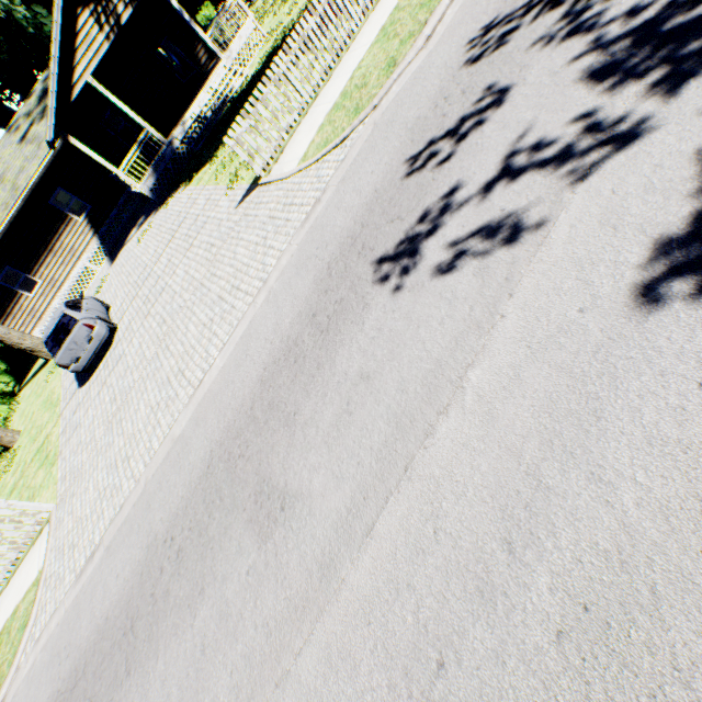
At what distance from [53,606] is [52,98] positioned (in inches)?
689

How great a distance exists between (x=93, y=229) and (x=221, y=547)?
888 inches

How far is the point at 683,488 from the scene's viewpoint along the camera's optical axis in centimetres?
218

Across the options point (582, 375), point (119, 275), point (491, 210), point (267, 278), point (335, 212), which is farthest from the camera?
point (119, 275)

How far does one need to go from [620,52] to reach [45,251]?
82.6ft

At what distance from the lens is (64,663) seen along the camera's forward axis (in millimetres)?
5766

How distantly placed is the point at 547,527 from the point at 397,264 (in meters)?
3.31

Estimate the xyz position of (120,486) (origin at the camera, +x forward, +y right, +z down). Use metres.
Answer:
(7.12, -4.68, 2.75)

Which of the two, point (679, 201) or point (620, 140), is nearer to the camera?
point (679, 201)

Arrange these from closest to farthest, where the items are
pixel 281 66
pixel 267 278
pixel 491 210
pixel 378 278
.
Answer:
pixel 491 210 → pixel 378 278 → pixel 267 278 → pixel 281 66

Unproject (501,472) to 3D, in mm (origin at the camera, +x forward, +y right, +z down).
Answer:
(2854, 1226, 985)

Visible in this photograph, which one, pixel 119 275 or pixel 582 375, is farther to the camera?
pixel 119 275

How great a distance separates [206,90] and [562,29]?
17713 mm

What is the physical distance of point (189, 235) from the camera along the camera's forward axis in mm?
11852

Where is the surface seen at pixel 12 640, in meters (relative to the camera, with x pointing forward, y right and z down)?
(7.19, -6.93, 5.92)

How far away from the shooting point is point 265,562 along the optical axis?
4.00 meters

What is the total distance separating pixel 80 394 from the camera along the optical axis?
1223 centimetres

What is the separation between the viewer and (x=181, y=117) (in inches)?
734

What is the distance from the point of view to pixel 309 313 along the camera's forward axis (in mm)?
5453

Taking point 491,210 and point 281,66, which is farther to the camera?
point 281,66

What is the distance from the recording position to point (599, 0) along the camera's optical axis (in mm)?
4344

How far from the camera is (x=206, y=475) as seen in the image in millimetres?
5418

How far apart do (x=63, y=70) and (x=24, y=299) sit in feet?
39.2
